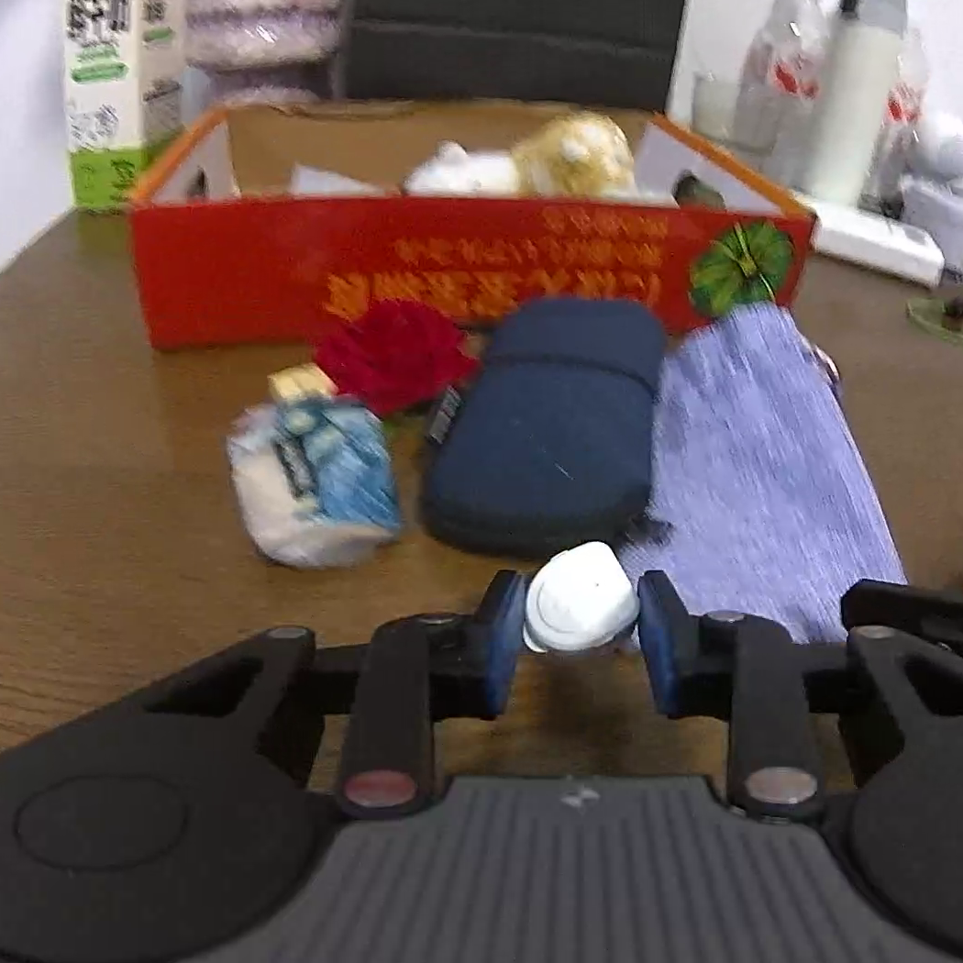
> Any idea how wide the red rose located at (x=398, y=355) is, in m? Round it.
~0.05 m
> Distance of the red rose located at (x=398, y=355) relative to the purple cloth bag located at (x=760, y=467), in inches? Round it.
~5 in
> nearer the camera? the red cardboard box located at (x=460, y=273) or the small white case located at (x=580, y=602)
The small white case
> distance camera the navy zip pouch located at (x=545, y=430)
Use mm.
~215 mm
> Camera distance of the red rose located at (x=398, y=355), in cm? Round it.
~24 cm
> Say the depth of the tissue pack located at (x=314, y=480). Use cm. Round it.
~20 cm
